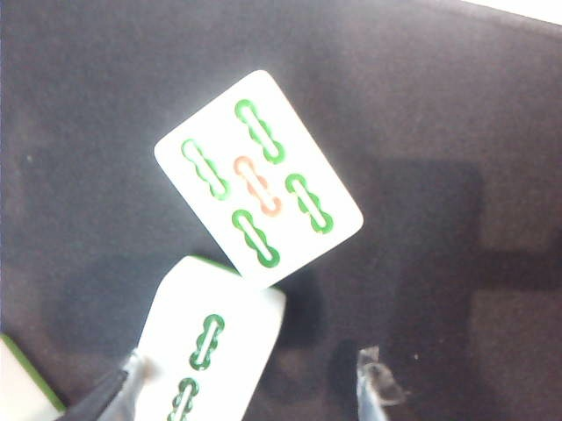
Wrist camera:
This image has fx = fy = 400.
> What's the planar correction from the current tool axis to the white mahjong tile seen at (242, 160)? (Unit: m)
0.002 m left and 0.044 m up.
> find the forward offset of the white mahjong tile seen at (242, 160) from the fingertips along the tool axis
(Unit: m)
0.023 m.
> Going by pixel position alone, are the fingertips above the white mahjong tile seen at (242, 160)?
No.
